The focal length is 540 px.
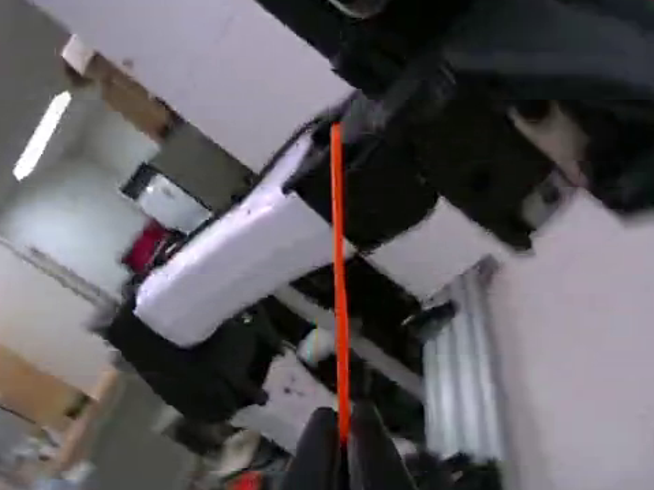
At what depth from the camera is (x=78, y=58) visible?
2713 mm

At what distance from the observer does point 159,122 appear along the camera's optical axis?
2719 millimetres

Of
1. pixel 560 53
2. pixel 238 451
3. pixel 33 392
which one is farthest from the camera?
pixel 33 392

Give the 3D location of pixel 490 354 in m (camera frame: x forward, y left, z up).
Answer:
(0.790, -0.243, -0.162)

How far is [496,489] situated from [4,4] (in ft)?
12.605

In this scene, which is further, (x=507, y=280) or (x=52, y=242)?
(x=52, y=242)

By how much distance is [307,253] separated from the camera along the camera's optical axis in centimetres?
29.9

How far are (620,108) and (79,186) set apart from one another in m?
5.686

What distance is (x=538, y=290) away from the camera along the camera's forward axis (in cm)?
82.3

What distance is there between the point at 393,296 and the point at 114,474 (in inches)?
59.11

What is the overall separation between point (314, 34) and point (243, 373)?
0.279 m

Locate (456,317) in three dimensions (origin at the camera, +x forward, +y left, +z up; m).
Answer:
(0.899, -0.219, -0.122)

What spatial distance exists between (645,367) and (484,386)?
0.697 ft

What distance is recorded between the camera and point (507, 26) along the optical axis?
0.112 meters

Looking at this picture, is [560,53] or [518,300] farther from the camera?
[518,300]

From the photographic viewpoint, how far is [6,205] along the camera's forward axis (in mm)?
4695

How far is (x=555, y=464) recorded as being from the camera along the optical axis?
61.6 centimetres

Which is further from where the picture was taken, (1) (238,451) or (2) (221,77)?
(1) (238,451)

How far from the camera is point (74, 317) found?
13.281 ft

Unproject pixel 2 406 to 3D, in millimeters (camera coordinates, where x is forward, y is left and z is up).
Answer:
(3056, 1831, -908)

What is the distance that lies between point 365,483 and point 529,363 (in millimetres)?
749

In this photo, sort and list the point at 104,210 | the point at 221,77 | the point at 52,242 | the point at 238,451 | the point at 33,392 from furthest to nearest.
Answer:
the point at 104,210 → the point at 52,242 → the point at 33,392 → the point at 238,451 → the point at 221,77

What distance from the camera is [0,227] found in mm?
4548
